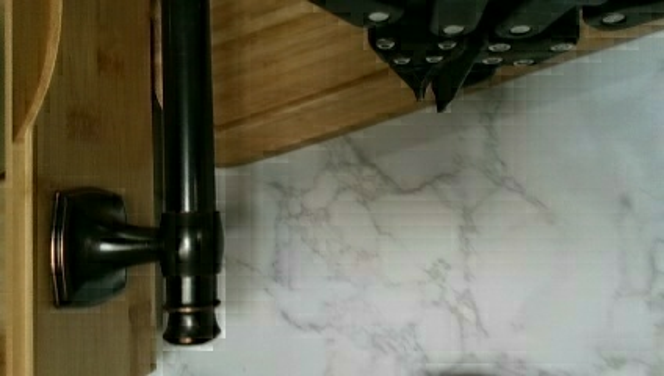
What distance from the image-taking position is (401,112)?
0.285 meters

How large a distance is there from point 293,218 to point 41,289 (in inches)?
5.52

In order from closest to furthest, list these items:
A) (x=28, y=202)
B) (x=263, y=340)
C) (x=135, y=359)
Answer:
(x=28, y=202) → (x=135, y=359) → (x=263, y=340)

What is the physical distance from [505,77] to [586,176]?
0.235ft

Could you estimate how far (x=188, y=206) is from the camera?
21.1 cm

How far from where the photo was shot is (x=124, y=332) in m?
0.248

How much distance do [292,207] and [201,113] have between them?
99mm

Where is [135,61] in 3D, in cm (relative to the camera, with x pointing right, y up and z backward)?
(-11.4, 6.7, -27.0)

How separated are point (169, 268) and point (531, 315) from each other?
195 millimetres

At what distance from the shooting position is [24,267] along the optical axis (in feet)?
0.622

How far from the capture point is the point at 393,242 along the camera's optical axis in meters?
0.287

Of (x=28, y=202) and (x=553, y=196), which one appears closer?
(x=28, y=202)

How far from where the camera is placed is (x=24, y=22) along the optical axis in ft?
0.663

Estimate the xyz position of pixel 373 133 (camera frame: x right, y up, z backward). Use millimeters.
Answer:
(21, 30, -293)

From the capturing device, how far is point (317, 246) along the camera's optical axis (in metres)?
0.295

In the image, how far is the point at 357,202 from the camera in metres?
0.292

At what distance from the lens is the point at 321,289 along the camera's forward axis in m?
0.293

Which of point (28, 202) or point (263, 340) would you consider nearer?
point (28, 202)

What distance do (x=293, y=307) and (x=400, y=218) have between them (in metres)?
0.085

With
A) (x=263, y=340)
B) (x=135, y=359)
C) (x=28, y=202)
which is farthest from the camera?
(x=263, y=340)

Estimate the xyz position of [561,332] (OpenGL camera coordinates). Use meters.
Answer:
(0.123, -0.083, -0.269)

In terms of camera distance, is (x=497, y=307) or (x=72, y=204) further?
(x=497, y=307)

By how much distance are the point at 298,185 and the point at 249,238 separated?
0.045 m
